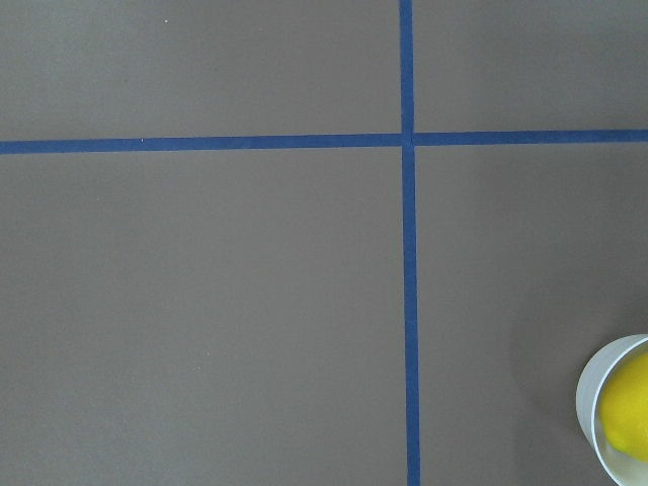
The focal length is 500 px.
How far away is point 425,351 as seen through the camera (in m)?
0.37

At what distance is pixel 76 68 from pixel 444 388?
0.37 m

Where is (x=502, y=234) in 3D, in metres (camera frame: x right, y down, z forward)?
(0.102, -0.007, 0.374)

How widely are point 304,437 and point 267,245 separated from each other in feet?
0.48

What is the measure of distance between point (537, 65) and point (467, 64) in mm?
54

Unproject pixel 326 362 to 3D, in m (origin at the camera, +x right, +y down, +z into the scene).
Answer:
(-0.031, 0.090, 0.371)

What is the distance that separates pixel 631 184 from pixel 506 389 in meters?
0.18

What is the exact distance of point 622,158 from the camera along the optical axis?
0.38 metres

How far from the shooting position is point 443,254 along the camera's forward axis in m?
0.37

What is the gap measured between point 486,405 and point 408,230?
0.473 ft

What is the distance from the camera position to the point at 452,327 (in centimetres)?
37.2

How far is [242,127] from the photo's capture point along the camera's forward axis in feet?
1.23

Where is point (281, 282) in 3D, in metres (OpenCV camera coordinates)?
(-0.065, 0.030, 0.372)

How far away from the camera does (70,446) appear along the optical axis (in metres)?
0.37

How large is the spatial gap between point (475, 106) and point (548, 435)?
0.835 ft

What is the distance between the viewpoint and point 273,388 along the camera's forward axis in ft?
1.22

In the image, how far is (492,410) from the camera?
0.37 metres

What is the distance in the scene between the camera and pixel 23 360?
0.37 meters
